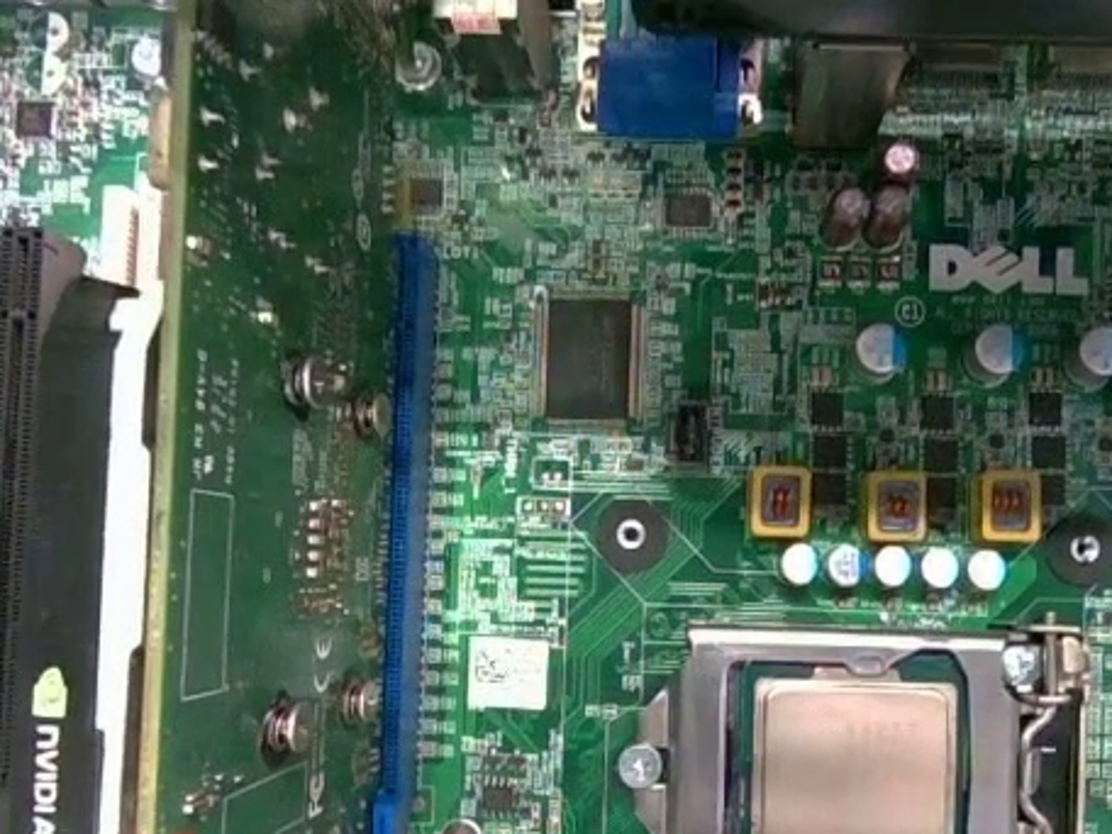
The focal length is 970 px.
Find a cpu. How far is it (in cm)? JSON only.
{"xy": [857, 776], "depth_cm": 15.5}
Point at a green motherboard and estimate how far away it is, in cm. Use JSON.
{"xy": [640, 393], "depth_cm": 16.2}
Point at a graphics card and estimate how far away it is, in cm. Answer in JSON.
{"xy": [52, 688], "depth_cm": 9.1}
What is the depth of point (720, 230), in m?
0.163
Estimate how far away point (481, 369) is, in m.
0.163
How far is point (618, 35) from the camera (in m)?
0.143
